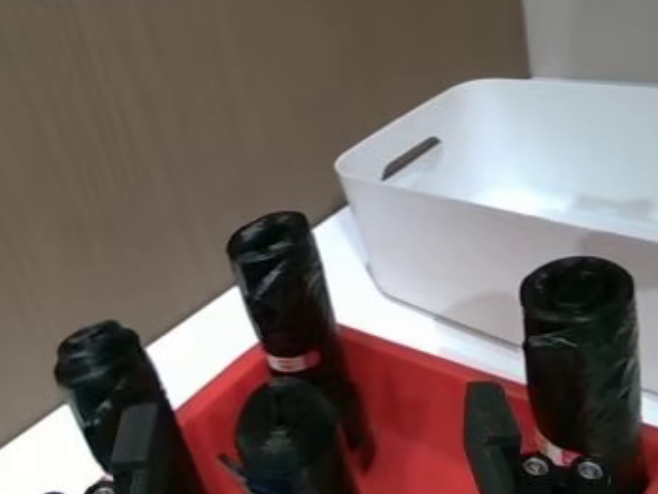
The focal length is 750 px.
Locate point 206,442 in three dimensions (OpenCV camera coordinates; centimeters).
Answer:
(-7.0, 11.0, 43.1)

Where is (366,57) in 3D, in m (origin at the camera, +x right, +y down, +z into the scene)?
(0.037, -0.189, 0.731)

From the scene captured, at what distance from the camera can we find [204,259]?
0.643m

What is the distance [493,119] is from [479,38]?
240 mm

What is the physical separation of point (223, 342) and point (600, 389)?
36.4 centimetres

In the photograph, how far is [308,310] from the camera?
0.394m

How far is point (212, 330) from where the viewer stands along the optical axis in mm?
618

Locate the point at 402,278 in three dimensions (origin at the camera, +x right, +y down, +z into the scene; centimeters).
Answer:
(5.4, 2.2, 56.8)

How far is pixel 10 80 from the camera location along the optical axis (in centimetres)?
48.6

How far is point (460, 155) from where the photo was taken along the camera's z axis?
66.4 centimetres

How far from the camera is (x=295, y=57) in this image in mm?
666

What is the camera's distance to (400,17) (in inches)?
29.71

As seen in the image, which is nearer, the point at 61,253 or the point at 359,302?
the point at 61,253

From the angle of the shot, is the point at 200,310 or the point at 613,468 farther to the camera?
the point at 200,310

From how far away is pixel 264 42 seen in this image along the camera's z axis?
2.088ft

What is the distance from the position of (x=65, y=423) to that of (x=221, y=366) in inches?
4.86

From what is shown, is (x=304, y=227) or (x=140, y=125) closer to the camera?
(x=304, y=227)

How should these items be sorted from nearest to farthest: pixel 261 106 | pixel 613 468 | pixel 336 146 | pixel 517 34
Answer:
1. pixel 613 468
2. pixel 261 106
3. pixel 336 146
4. pixel 517 34

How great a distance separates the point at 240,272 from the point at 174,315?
0.906ft

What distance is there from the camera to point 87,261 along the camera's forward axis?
56.2 cm

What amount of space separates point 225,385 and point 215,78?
0.279m

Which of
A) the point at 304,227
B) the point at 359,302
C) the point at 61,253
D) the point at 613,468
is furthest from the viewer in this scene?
the point at 359,302

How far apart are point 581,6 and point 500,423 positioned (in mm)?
796
